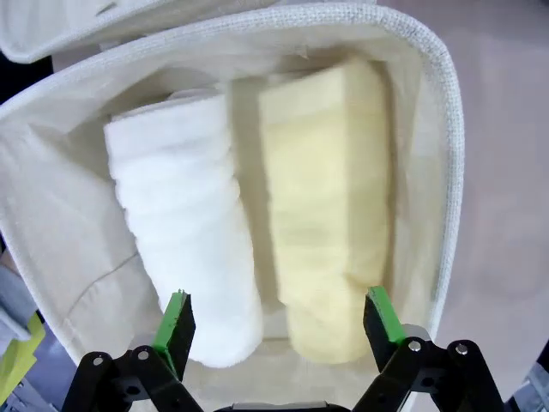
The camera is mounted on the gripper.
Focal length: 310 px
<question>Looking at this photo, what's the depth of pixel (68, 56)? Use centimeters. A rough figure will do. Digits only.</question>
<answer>21</answer>
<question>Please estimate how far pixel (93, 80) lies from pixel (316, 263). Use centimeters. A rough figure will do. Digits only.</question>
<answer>17</answer>
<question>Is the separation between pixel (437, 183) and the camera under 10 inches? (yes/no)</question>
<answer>Yes.</answer>
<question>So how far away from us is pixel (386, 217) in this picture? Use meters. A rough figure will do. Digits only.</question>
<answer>0.20</answer>
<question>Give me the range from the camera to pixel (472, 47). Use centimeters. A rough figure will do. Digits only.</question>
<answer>19</answer>
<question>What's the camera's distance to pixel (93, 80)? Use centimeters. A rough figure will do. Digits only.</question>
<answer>12</answer>
